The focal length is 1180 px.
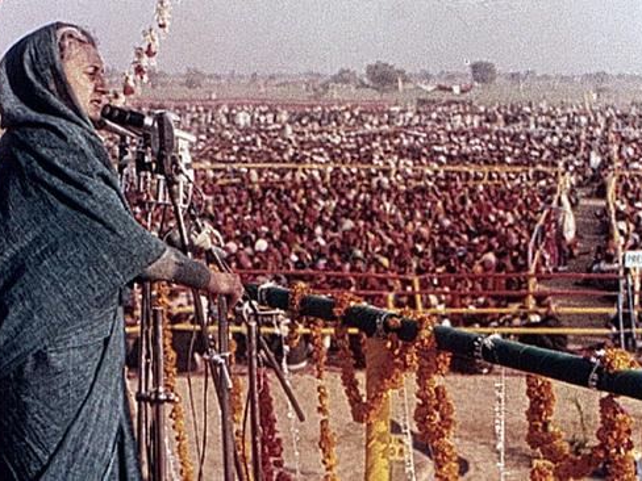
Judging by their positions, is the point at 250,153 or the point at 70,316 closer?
the point at 70,316

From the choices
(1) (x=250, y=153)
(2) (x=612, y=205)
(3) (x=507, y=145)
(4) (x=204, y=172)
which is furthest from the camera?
(3) (x=507, y=145)

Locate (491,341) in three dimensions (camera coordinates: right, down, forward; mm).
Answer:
(372, 220, 2576)

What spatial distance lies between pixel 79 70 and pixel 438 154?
3769 centimetres

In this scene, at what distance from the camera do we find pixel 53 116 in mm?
2021

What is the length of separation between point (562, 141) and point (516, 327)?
114ft

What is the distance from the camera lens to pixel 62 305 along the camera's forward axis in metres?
1.99

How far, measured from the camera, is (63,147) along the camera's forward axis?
198cm

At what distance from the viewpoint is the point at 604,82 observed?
148ft

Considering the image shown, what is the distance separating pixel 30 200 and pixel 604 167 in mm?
35407

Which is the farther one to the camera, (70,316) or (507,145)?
(507,145)

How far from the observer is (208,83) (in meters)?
40.6

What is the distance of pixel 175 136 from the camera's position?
219 cm

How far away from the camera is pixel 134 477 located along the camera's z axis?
2.18m

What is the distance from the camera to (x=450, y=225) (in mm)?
19296

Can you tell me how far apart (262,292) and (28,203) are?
1.35m

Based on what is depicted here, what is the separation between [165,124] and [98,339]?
414 mm

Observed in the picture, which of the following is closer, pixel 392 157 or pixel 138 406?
pixel 138 406

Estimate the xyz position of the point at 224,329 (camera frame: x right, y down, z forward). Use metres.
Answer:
(-0.19, 0.18, 2.36)

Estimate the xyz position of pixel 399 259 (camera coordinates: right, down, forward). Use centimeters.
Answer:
(96, 23, 1445)

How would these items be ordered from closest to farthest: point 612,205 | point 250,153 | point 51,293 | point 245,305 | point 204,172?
point 51,293 < point 245,305 < point 612,205 < point 204,172 < point 250,153

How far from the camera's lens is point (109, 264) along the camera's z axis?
2011mm

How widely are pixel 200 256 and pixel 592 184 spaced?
31.9m
